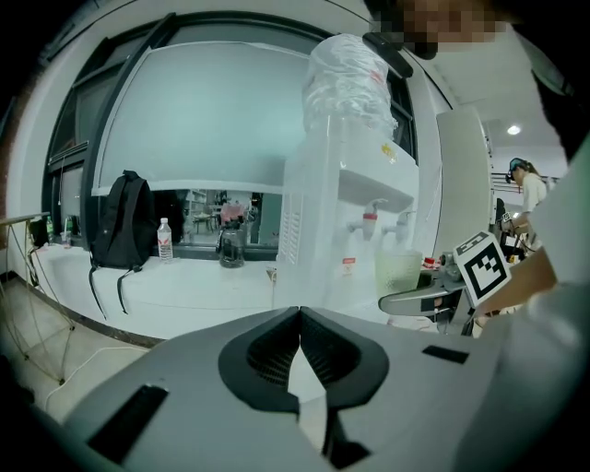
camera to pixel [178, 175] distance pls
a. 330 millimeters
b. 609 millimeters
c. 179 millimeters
b. 609 millimeters
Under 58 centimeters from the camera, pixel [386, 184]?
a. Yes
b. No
a. Yes
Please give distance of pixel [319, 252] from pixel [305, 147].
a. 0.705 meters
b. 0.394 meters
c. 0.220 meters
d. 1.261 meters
c. 0.220 meters
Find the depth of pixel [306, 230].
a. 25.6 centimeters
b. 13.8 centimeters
a. 25.6 centimeters
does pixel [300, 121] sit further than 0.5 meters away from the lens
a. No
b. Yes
b. Yes
